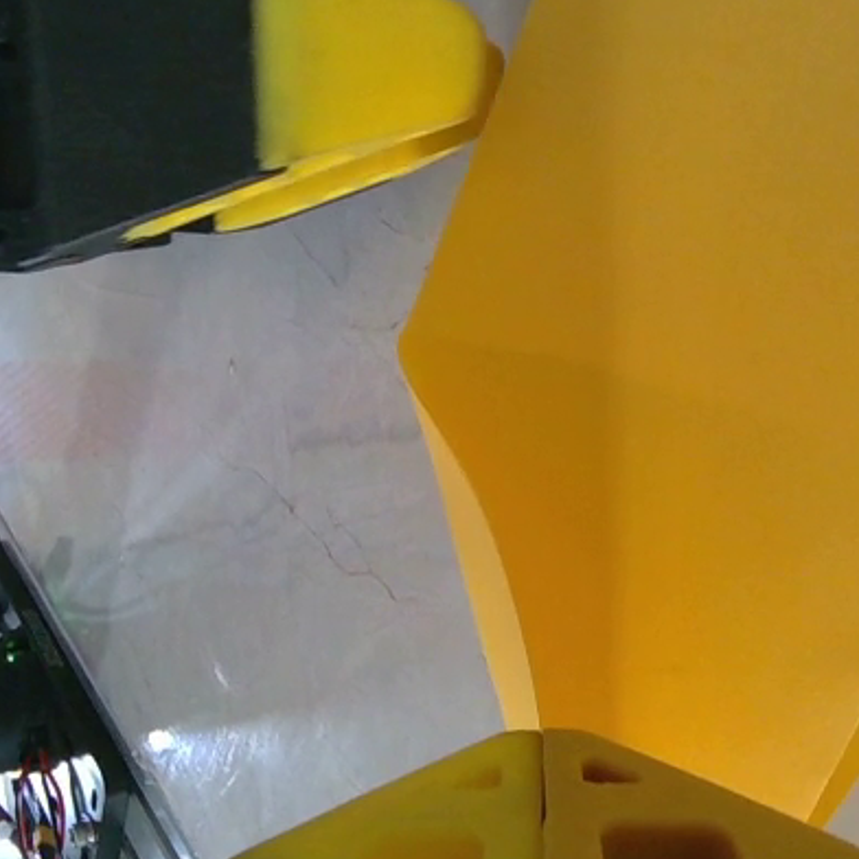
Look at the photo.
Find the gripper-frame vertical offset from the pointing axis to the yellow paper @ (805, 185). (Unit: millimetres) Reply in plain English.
The TCP, moving up or down in the gripper's own frame to center on the yellow paper @ (805, 185), needs to go 53 mm up.
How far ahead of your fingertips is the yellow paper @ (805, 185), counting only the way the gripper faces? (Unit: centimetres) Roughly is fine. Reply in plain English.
Ignoring sideways offset, the yellow paper @ (805, 185) is ahead of the fingertips along the gripper's axis by 6 cm.
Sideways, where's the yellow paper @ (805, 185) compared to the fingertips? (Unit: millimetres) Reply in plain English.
The off-center distance of the yellow paper @ (805, 185) from the gripper centerline is 38 mm to the right.
